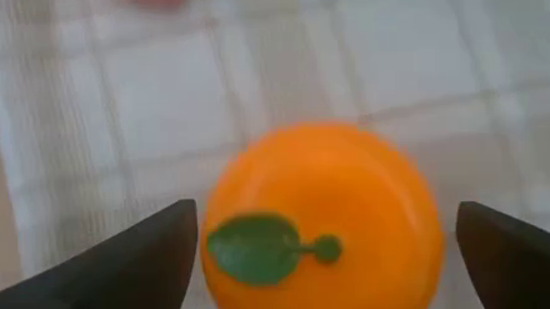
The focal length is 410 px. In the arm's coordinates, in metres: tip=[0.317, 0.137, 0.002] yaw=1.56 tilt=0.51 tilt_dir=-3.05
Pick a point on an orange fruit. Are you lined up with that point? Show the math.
Orange fruit: at (323, 238)
Spot straight below the gripper: (334, 224)
Error right in the picture: about -0.004 m
Error up in the picture: about -0.002 m
Picture right, in the arm's axes = (cos(yaw), sin(yaw)) = (cos(1.56), sin(1.56)) = (0.011, 1.000)
Picture up, in the arm's axes = (-sin(yaw), cos(yaw)) = (-1.000, 0.011)
Move = error right * picture right + error up * picture up = -0.004 * (0.011, 1.000) + (-0.002) * (-1.000, 0.011) = (0.002, -0.004) m
Target = tip + move = (0.317, 0.137) + (0.002, -0.004) = (0.319, 0.133) m
Length of the move = sqrt(0.002^2 + (-0.004)^2) = 0.004 m
Lined up (within 0.02 m)? 0.004 < 0.02, so yes
